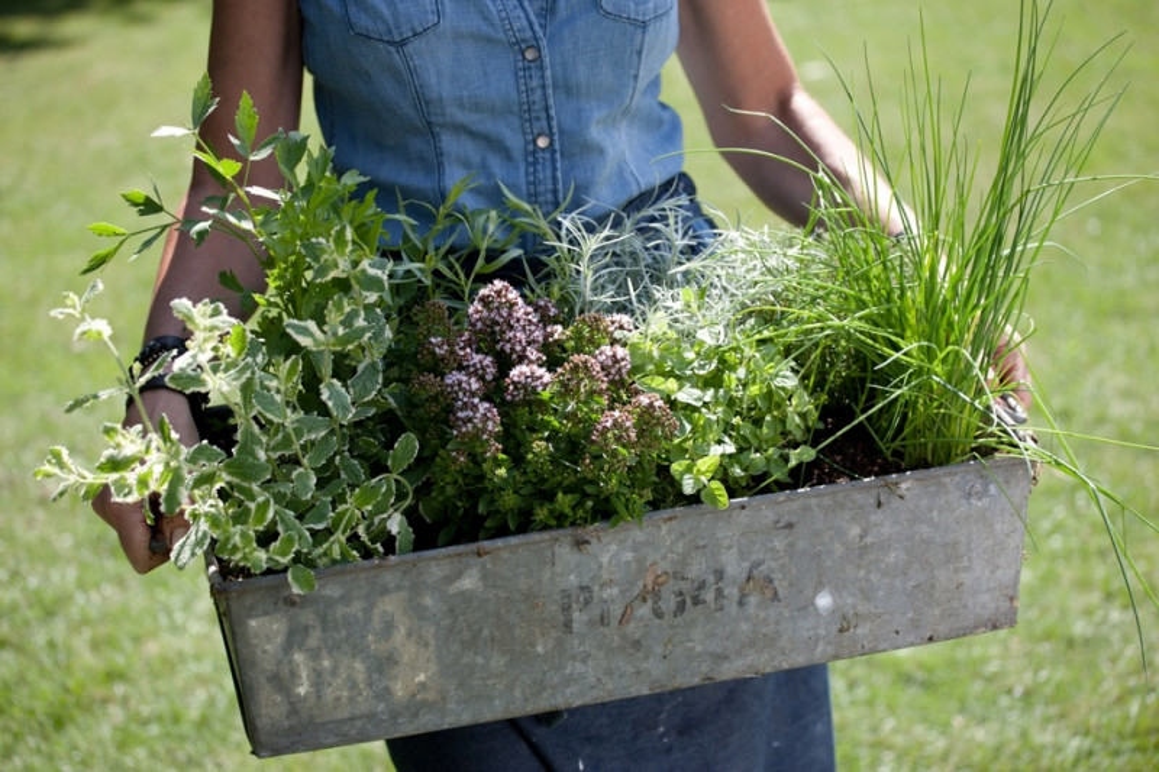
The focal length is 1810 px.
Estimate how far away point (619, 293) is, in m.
1.497
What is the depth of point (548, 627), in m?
1.274
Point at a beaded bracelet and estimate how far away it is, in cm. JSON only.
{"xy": [160, 378], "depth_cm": 132.8}
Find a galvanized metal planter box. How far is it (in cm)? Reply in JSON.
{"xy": [628, 604], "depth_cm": 128.4}
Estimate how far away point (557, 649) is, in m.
1.282
